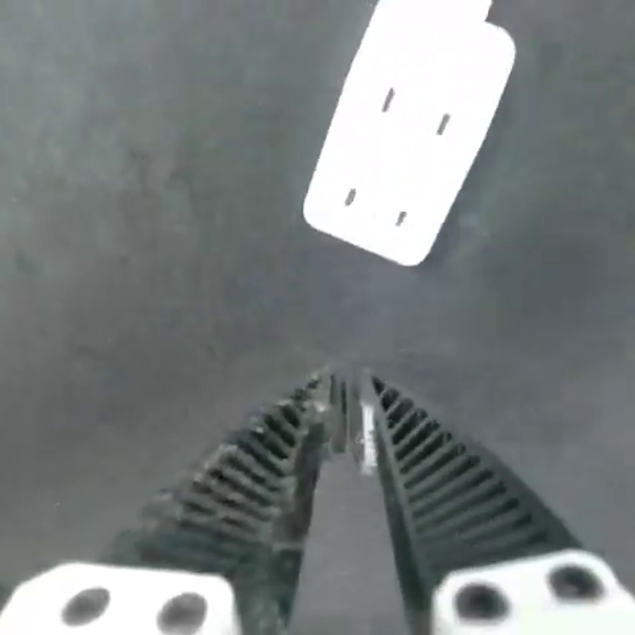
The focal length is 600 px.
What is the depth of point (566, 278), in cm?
15.7
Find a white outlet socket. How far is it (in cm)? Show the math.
Pixel: (426, 80)
Edge pixels: (343, 90), (480, 146)
Span in pixels = √((480 − 343)² + (146 − 90)²) = 148 px
True span ≈ 2.9 cm
Distance = focal length × true span ÷ span in pixels = 600 × 2.9 ÷ 148 = 11.8 cm
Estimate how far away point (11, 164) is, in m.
0.152
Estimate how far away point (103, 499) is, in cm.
22.0
